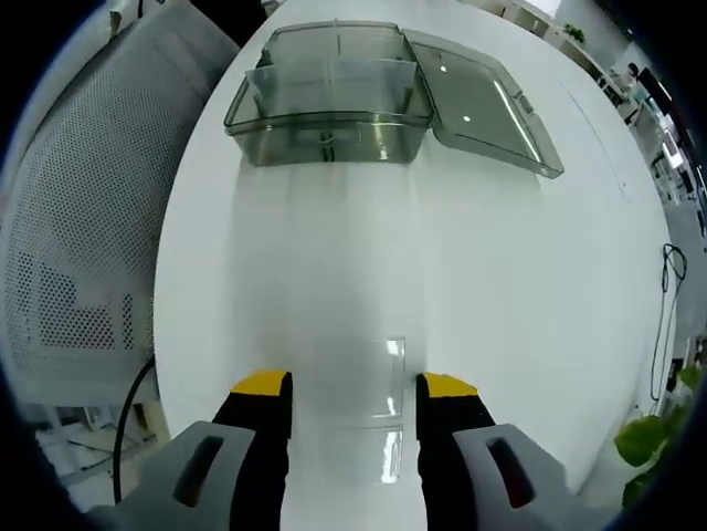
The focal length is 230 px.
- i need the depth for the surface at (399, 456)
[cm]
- About 10.9 cm.
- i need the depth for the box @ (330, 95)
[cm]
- About 15.2 cm.
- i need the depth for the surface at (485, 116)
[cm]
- About 12.5 cm.
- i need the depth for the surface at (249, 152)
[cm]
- About 11.7 cm.
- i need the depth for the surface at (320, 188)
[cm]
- About 13.7 cm.
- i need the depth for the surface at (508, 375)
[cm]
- About 11.7 cm.
